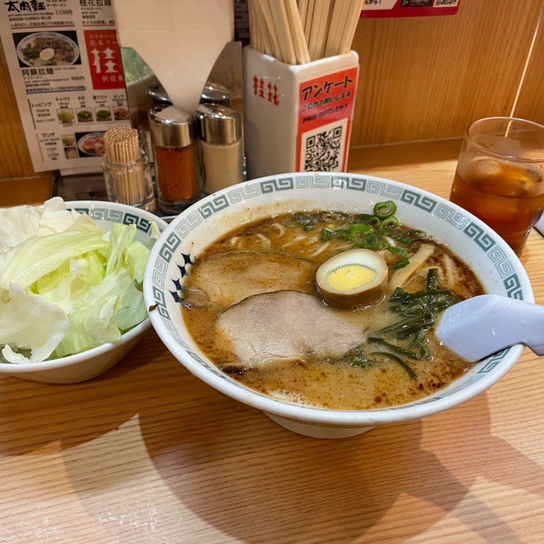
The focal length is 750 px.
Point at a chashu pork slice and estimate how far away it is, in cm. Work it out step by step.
Location: (286, 329)
Edges: (217, 325), (365, 333)
Size in the image = √((365 - 217)² + (333 - 325)²) = 148 px
Actual size ≈ 8.3 cm
Distance = focal length × actual size / size in the image = 750 × 8.3 / 148 = 42.1 cm
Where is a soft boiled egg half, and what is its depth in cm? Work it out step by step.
Location: (353, 278)
Edges: (317, 284), (388, 272)
Size in the image = √((388 - 317)² + (284 - 272)²) = 72 px
Actual size ≈ 4.2 cm
Distance = focal length × actual size / size in the image = 750 × 4.2 / 72 = 43.8 cm
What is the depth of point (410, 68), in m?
0.615
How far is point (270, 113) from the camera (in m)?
0.521
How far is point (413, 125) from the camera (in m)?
0.665
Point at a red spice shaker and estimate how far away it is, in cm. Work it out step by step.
Location: (175, 158)
Edges: (169, 105), (181, 211)
Size in the image = √((181 - 169)² + (211 - 105)²) = 107 px
Actual size ≈ 7.4 cm
Distance = focal length × actual size / size in the image = 750 × 7.4 / 107 = 51.9 cm
